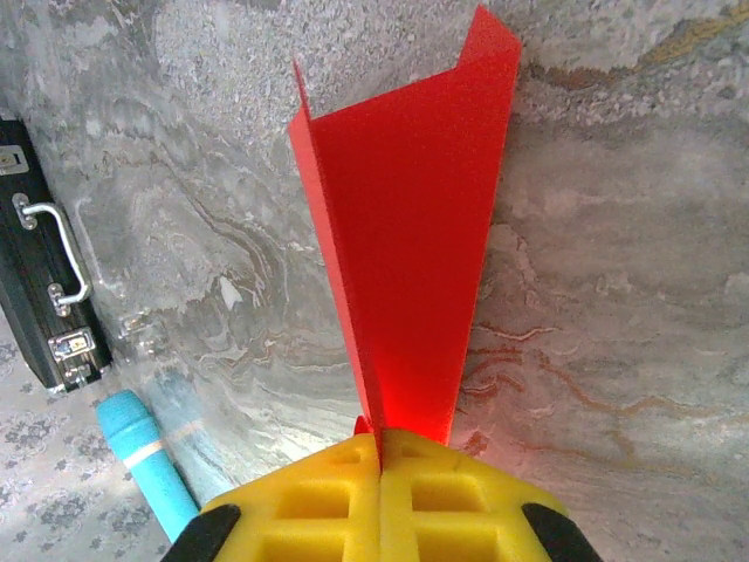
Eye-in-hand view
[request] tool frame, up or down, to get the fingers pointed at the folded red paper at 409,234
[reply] Up.
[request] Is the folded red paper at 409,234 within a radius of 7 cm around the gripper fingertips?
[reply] Yep.
